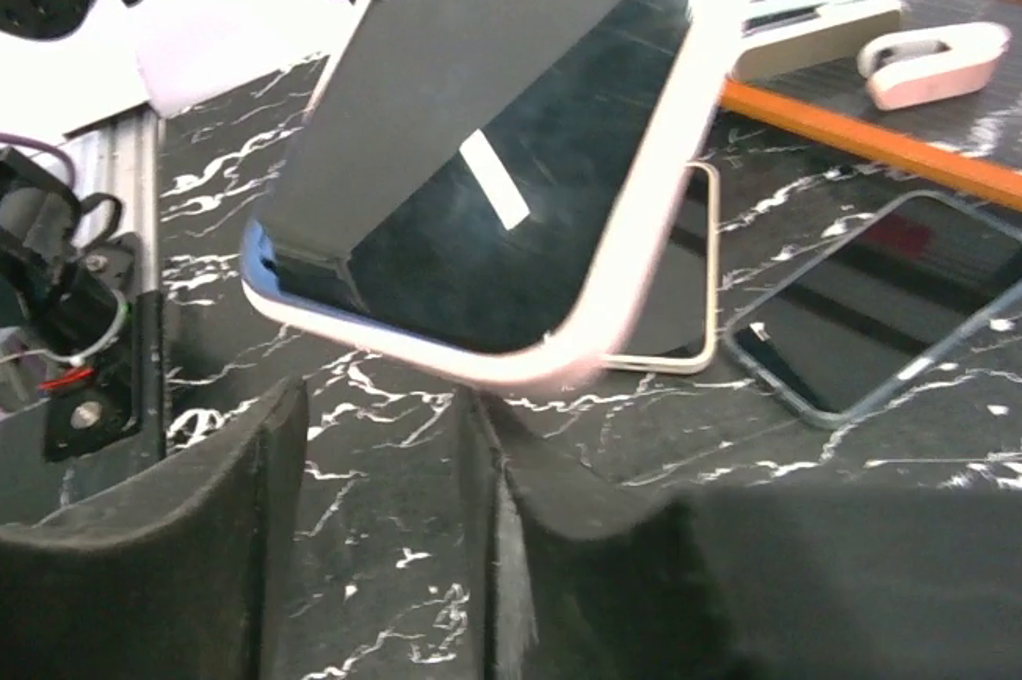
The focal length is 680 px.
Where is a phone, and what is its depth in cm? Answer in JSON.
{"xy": [909, 284], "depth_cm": 34.6}
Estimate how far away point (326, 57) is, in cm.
65.4
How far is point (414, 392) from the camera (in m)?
0.402
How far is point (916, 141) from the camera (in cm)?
38.1
